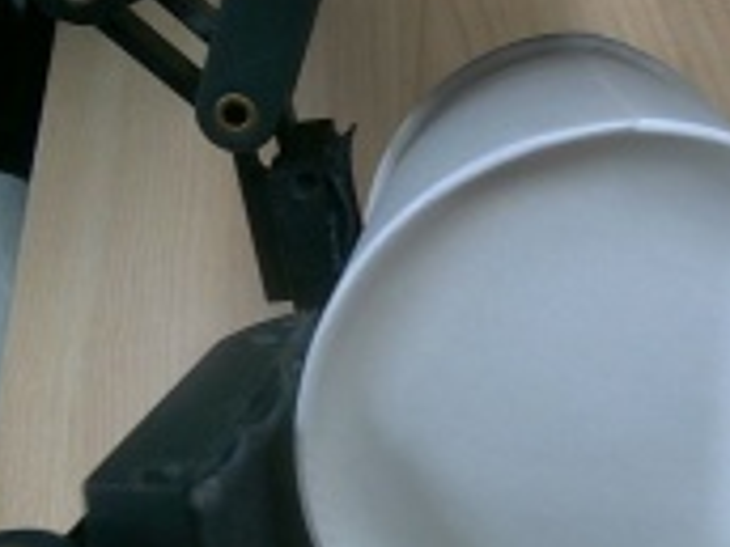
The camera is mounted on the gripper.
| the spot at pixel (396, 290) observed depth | 7.5 centimetres |
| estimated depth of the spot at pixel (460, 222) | 7.2 centimetres |
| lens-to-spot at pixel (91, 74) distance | 30.9 centimetres |
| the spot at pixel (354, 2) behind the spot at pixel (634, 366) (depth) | 21.7 centimetres |
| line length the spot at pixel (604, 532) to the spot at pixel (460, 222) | 2.9 centimetres |
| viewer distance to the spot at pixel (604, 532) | 7.5 centimetres |
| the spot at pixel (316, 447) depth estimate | 7.9 centimetres |
